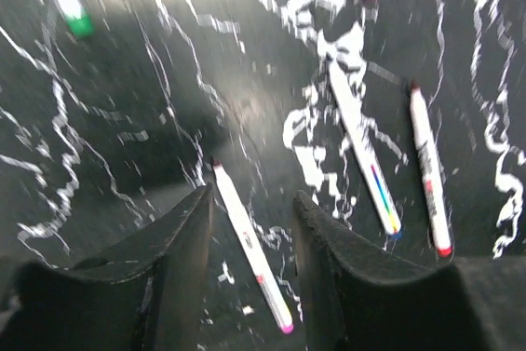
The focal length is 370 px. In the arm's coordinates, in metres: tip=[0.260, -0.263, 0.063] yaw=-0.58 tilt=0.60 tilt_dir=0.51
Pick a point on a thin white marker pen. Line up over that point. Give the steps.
Thin white marker pen: at (364, 150)
Where the gripper would land: (223, 152)
Gap right in the image ~ 0.081 m
Gap up in the image ~ -0.005 m
Image right, in the arm's axes = (cos(yaw), sin(yaw)) = (cos(-0.58), sin(-0.58)) = (0.836, -0.548)
Image up, in the arm's axes = (-sin(yaw), cos(yaw)) = (0.548, 0.836)
Move = gap right * image right + gap up * image up = 0.081 * (0.836, -0.548) + (-0.005) * (0.548, 0.836) = (0.065, -0.049) m
New position = tip + move = (0.260, -0.263) + (0.065, -0.049) = (0.325, -0.312) m
Distance to move = sqrt(0.065**2 + (-0.049)**2) = 0.081 m
Lined up already (within 0.02 m)? 0.081 >= 0.02, so no
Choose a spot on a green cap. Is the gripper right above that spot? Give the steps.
Green cap: at (80, 26)
Where the gripper would land: (223, 152)
Gap right in the image ~ -0.061 m
Gap up in the image ~ 0.065 m
Image right, in the arm's axes = (cos(yaw), sin(yaw)) = (cos(-0.58), sin(-0.58)) = (0.836, -0.548)
Image up, in the arm's axes = (-sin(yaw), cos(yaw)) = (0.548, 0.836)
Move = gap right * image right + gap up * image up = -0.061 * (0.836, -0.548) + 0.065 * (0.548, 0.836) = (-0.015, 0.088) m
New position = tip + move = (0.260, -0.263) + (-0.015, 0.088) = (0.245, -0.175) m
Distance to move = sqrt((-0.015)**2 + 0.088**2) = 0.089 m
Lined up (within 0.02 m)? 0.089 >= 0.02, so no
